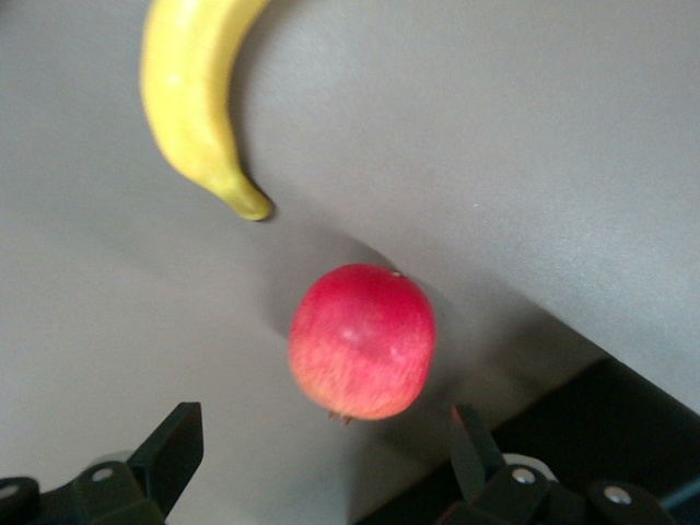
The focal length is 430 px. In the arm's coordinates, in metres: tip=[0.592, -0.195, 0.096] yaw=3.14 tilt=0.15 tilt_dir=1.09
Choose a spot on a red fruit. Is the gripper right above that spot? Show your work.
Red fruit: pixel (362, 341)
Going straight down, the gripper lands at: (335, 389)
Gap right in the image ≈ 0.013 m
Gap up in the image ≈ 0.023 m
Image right, in the arm's axes = (cos(yaw), sin(yaw)) = (cos(3.14), sin(3.14)) = (-1.000, 0.002)
Image up, in the arm's axes = (-sin(yaw), cos(yaw)) = (-0.002, -1.000)
Move = gap right * image right + gap up * image up = 0.013 * (-1.000, 0.002) + 0.023 * (-0.002, -1.000) = (-0.013, -0.023) m
Goal = tip + move = (0.592, -0.195) + (-0.013, -0.023) = (0.579, -0.218) m
Distance to move = sqrt((-0.013)^2 + (-0.023)^2) = 0.026 m
Lined up (within 0.02 m)? 0.026 >= 0.02, so no
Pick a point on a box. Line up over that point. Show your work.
Box: pixel (623, 439)
Going straight down, the gripper lands at: (335, 389)
Gap right in the image ≈ 0.135 m
Gap up in the image ≈ -0.029 m
Image right, in the arm's axes = (cos(yaw), sin(yaw)) = (cos(3.14), sin(3.14)) = (-1.000, 0.002)
Image up, in the arm's axes = (-sin(yaw), cos(yaw)) = (-0.002, -1.000)
Move = gap right * image right + gap up * image up = 0.135 * (-1.000, 0.002) + (-0.029) * (-0.002, -1.000) = (-0.135, 0.029) m
Goal = tip + move = (0.592, -0.195) + (-0.135, 0.029) = (0.457, -0.166) m
Distance to move = sqrt((-0.135)^2 + 0.029^2) = 0.138 m
Lined up to begin with (within 0.02 m)? 0.138 >= 0.02, so no
